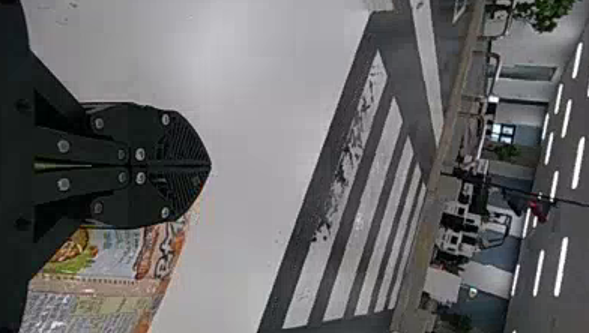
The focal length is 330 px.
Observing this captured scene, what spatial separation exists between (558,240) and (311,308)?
7.611 metres

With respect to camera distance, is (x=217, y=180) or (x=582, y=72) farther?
(x=582, y=72)

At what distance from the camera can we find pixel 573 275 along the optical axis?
5.755 meters

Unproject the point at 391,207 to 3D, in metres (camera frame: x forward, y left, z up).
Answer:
(4.057, -1.219, -0.519)

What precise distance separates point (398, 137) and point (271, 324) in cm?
253.3

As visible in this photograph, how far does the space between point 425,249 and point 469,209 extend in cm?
315.7

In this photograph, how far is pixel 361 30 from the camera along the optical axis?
59.0cm

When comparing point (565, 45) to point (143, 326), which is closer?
point (143, 326)

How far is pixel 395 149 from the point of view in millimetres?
3708

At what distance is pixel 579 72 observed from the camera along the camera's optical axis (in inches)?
340.41

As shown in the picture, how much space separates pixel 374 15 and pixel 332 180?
1.314m

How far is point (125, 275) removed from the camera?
0.218 metres

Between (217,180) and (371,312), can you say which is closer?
(217,180)

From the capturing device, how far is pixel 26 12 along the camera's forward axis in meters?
0.200

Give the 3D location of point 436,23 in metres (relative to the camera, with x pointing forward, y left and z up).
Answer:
(4.182, -1.869, 1.891)

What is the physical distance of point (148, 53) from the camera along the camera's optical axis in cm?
26.7

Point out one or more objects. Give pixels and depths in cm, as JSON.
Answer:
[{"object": "snack bag", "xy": [111, 255], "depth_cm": 20.6}]

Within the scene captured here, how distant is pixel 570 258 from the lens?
6.137 meters
